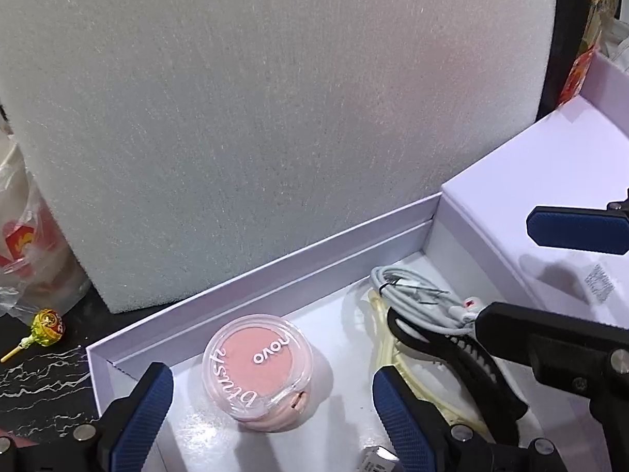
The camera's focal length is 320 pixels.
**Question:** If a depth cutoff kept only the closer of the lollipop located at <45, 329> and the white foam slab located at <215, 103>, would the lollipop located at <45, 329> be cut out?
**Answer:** Yes.

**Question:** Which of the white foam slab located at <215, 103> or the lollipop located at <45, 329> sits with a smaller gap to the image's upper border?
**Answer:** The white foam slab.

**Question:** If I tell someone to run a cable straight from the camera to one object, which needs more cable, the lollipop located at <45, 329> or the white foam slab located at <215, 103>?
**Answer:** The lollipop.

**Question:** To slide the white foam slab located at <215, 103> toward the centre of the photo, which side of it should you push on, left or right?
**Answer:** Left.

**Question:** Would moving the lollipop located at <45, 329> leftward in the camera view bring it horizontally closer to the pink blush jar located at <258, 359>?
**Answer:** No.

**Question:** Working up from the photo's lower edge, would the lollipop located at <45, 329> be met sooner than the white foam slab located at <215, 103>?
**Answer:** Yes.

